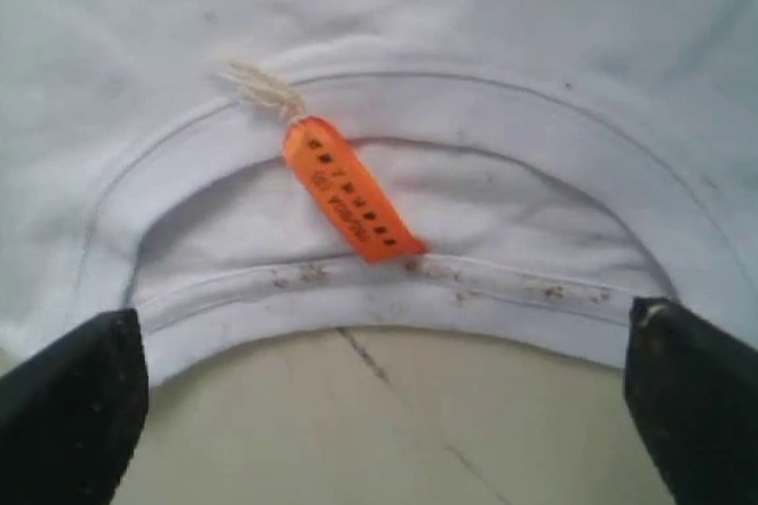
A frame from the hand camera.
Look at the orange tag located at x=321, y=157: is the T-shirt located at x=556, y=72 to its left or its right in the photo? right
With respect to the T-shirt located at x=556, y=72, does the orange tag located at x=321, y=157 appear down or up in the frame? down
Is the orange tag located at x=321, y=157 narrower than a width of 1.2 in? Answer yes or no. yes
